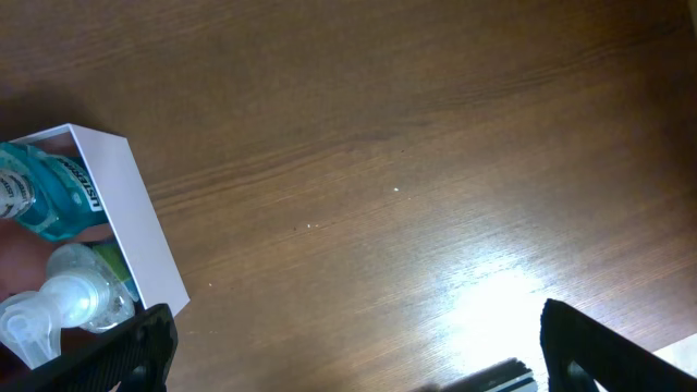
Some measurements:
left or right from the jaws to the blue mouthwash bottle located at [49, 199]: left
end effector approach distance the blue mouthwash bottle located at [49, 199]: 149 mm
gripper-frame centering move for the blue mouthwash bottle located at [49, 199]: 209 mm to the left and 34 mm down
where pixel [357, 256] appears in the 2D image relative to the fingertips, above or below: above
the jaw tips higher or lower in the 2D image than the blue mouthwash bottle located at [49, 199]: lower
